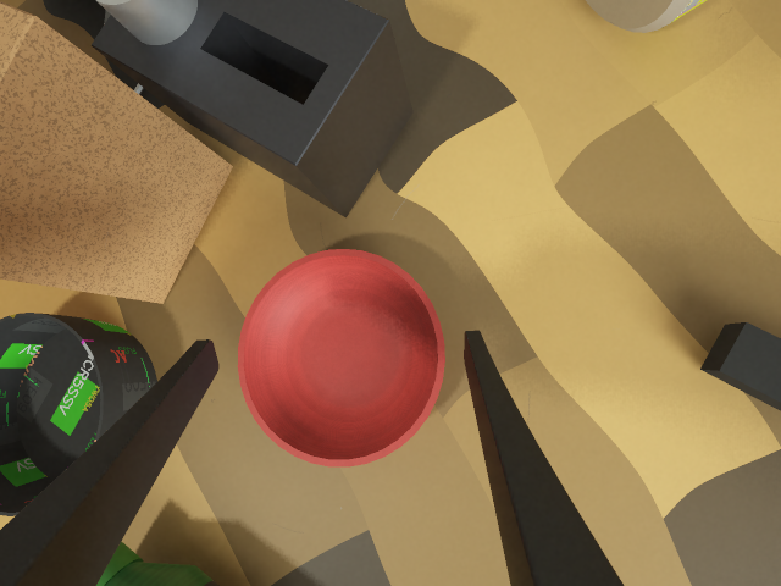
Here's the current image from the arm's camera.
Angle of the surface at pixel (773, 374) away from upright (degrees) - 90°
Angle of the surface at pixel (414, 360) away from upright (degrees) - 53°
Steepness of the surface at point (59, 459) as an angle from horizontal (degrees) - 0°
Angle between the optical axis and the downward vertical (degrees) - 13°
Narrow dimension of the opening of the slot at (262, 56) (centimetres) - 1.8 centimeters
